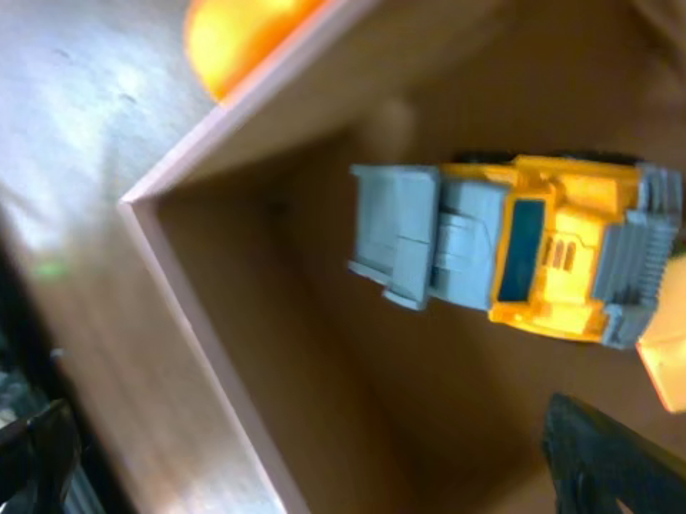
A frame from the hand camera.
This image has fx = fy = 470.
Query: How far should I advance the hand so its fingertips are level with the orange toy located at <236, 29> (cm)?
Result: 14.6 cm forward.
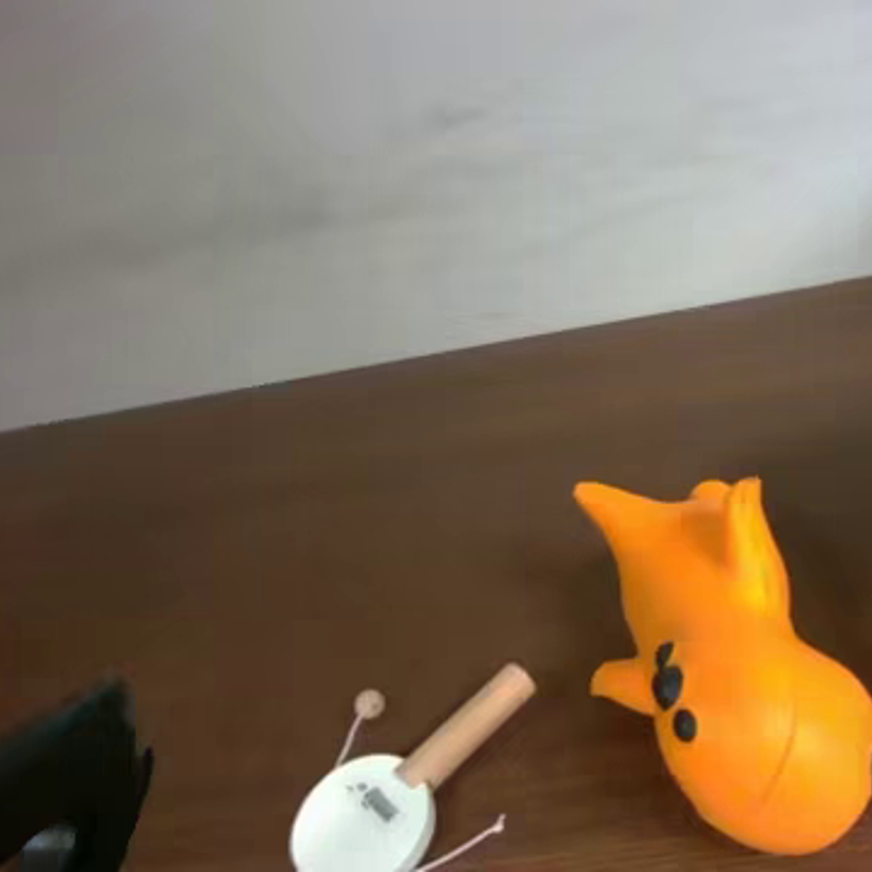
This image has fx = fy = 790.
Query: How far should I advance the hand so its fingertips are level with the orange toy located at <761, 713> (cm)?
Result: 8.9 cm forward.
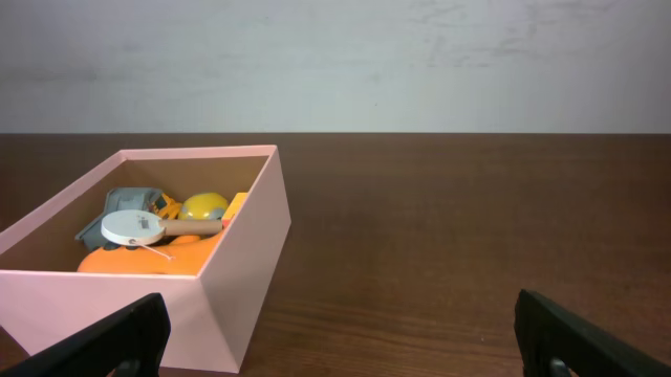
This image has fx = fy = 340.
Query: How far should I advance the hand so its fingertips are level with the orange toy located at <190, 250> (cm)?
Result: 16.9 cm forward.
